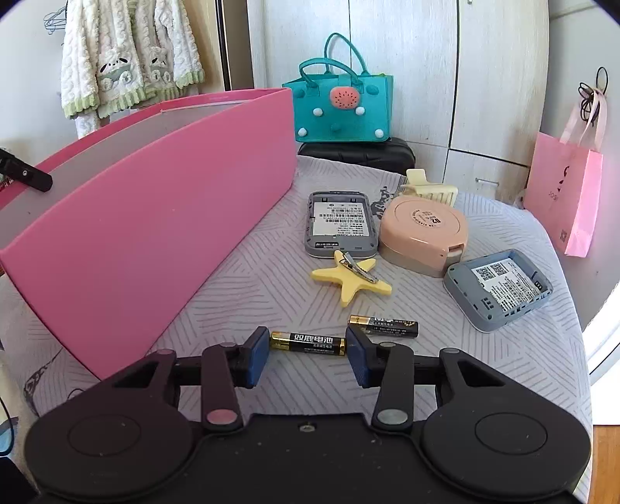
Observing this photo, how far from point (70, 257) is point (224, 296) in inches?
4.53

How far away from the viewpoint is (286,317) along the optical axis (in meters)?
0.185

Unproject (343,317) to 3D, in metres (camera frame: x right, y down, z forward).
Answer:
(0.022, 0.030, 0.184)

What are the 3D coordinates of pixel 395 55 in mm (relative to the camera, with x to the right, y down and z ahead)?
(281, -693, 707)

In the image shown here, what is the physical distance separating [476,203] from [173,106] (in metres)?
0.402

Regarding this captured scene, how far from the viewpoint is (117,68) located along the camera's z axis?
62.6cm

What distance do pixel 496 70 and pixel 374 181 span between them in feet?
2.712

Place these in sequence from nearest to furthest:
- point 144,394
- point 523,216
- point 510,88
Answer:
point 144,394
point 523,216
point 510,88

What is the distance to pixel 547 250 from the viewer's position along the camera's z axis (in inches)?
9.20

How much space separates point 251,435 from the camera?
0.173 feet

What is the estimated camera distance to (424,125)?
845 millimetres

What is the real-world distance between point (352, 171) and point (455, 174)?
2.639ft

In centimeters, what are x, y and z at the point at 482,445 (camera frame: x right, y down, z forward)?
(3.6, 3.6, 4.3)

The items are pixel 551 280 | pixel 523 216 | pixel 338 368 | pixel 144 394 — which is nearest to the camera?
pixel 144 394

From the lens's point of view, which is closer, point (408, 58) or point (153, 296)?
point (153, 296)

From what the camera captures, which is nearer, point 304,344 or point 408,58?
point 304,344

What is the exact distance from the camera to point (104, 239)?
0.382 ft

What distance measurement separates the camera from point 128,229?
12.9 centimetres

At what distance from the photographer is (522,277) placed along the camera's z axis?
0.638ft

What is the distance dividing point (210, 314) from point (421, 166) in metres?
0.993

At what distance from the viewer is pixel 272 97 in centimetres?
22.6

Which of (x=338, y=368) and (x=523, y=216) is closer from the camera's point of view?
(x=338, y=368)

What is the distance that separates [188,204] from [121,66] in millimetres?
962
